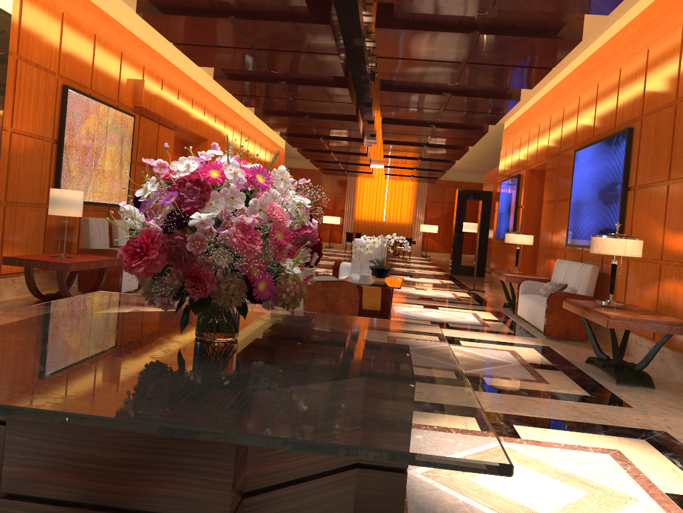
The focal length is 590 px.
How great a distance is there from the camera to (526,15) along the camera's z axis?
5.83 meters

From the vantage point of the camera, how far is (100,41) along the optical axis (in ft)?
26.7

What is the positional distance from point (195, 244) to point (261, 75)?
8.06 meters

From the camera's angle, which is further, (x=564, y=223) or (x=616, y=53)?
(x=564, y=223)

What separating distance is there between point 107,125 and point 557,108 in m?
7.43

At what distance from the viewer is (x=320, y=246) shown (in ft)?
6.35

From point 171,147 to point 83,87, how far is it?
3242mm

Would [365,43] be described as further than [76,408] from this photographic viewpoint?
Yes

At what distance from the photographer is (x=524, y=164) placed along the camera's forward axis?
491 inches

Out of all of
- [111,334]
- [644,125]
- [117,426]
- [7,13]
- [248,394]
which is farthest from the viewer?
[644,125]

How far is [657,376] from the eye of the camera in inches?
219

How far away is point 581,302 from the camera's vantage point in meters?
5.76

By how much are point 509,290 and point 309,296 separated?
27.5ft

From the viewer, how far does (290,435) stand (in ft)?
3.73

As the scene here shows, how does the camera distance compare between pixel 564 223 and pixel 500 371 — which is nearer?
pixel 500 371

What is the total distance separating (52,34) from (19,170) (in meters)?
1.71

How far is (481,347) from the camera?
20.5ft

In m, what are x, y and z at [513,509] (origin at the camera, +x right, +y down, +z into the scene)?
(0.74, 1.19, 2.55)

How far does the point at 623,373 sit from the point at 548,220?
538cm

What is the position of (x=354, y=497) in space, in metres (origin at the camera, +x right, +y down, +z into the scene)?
(0.04, 0.74, 1.65)

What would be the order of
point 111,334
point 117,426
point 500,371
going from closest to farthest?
point 117,426 → point 111,334 → point 500,371

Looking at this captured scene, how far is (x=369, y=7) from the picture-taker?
8109 mm

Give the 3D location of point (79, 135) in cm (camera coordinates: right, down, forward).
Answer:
(-343, -126, 772)
